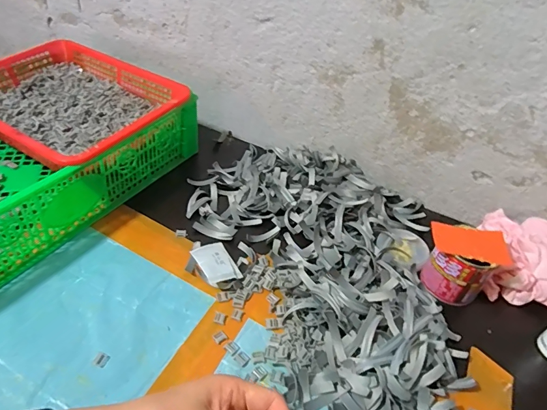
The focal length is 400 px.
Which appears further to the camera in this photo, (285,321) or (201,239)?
(201,239)

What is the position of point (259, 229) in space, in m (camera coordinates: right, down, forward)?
(-0.021, 0.034, 0.542)

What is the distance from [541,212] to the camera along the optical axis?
21.98 inches

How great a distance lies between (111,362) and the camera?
1.228ft

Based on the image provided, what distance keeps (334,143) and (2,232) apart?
0.464 metres

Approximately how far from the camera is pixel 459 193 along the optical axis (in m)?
0.594

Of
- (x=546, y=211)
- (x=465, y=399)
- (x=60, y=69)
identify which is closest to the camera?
(x=465, y=399)

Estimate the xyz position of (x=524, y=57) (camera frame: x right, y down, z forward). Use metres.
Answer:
(0.278, -0.164, 0.474)

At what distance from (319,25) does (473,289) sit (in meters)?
0.381

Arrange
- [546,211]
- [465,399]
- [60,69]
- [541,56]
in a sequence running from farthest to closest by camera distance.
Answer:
[60,69], [546,211], [541,56], [465,399]

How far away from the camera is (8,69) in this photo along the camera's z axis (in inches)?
23.48

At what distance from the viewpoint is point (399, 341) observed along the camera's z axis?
1.346 ft

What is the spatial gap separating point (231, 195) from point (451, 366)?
1.113ft

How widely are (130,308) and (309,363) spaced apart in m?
0.196

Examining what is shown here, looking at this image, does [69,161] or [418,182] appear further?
[418,182]

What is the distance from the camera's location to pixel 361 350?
40.8 cm

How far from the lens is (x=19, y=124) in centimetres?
56.2

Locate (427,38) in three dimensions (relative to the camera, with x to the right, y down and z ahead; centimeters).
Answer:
(18.4, -20.0, 50.4)

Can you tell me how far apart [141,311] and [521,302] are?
1.455ft

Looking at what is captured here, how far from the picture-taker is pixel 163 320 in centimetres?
41.7

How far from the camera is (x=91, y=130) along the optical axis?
0.581 meters

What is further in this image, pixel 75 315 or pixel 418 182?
pixel 418 182

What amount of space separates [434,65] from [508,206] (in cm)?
22.1
